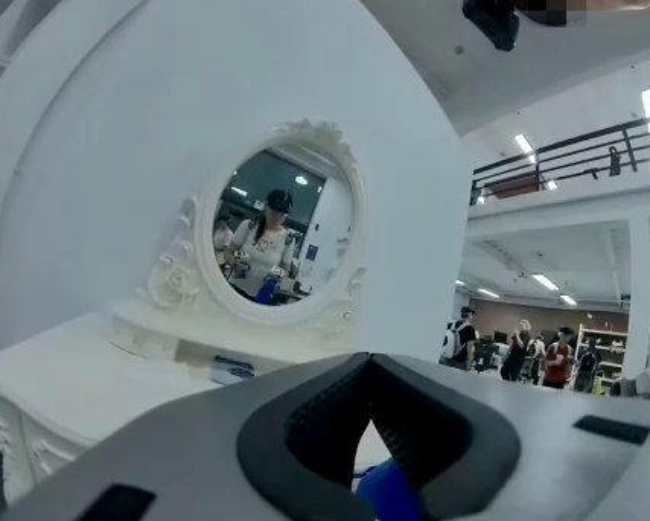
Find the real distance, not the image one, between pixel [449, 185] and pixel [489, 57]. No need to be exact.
450 cm
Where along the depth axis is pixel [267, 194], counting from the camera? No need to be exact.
73 cm
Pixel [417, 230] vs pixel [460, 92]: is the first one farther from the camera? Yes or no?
No
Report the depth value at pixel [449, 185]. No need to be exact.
104 cm
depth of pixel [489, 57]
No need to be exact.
270 cm
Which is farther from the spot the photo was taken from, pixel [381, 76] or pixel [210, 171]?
Pixel [381, 76]
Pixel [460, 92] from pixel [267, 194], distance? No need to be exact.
553 cm
